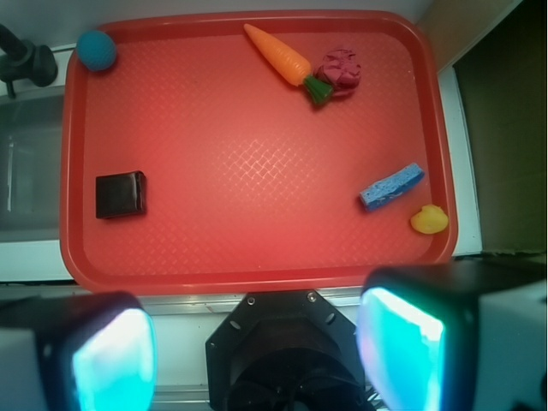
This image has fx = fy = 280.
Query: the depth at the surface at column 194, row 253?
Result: Approximately 28.1 centimetres
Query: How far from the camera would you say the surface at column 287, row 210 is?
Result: Approximately 28.5 centimetres
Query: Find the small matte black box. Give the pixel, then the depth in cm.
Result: column 120, row 194, 27.1 centimetres
